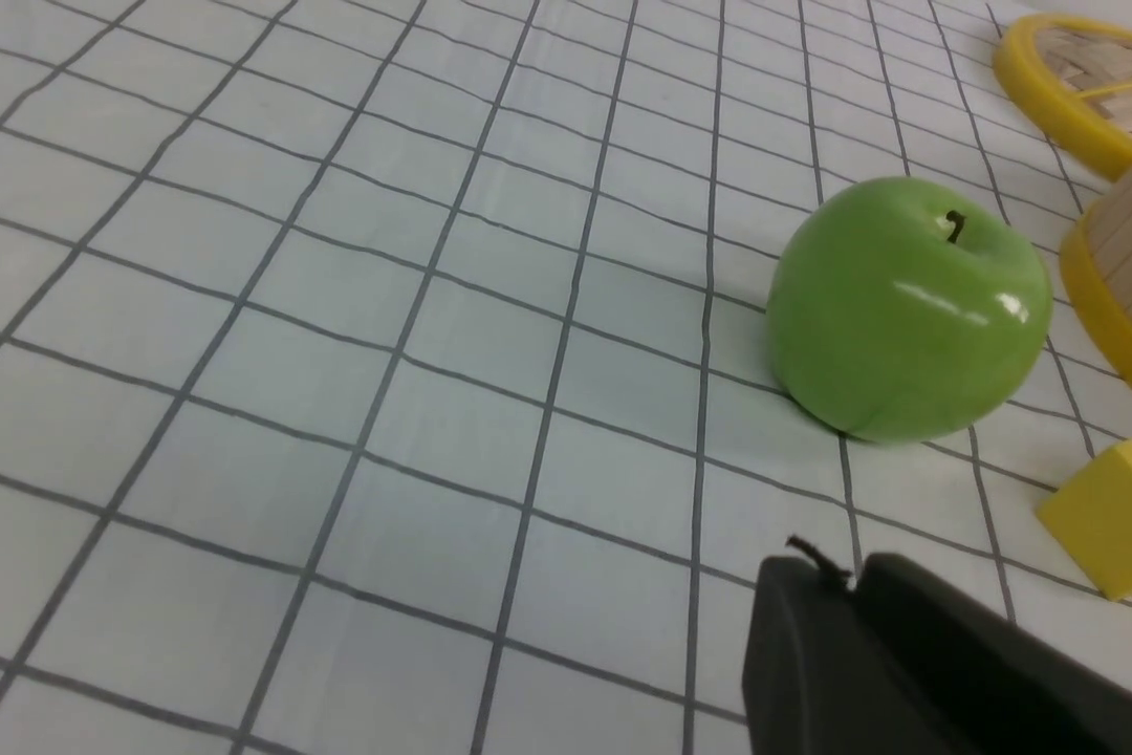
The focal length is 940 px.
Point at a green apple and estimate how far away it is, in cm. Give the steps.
Pixel: (910, 297)
Edges: (840, 430), (968, 201)
Size in pixels = √((968 - 840)² + (430 - 201)²) = 262 px
Physical size ≈ 7.6 cm
Distance from the camera = focal length × physical size / size in pixels = 940 × 7.6 / 262 = 27.3 cm
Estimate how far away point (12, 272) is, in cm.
25.8
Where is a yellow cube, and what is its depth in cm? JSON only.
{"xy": [1087, 515], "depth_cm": 28.6}
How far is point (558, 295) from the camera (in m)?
0.313
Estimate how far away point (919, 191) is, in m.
0.280
